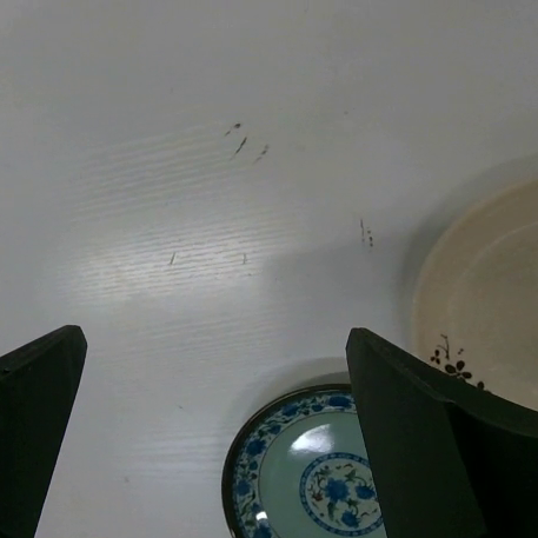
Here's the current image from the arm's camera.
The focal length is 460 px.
1. How close are the fingertips to the plate at (298, 489), distance-wise? Report lengths in cm.
17.9 centimeters away.
